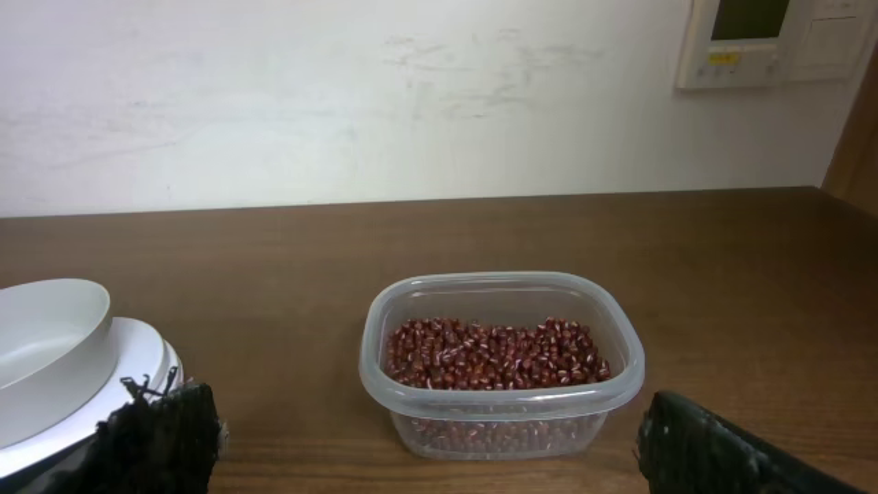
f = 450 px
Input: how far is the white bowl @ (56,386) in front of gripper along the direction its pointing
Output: Roughly 118 mm ahead of the tips.
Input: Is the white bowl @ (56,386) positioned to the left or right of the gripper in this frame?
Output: The answer is left.
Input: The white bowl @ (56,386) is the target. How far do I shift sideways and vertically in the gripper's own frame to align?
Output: The gripper should go 211 mm left and 102 mm down.
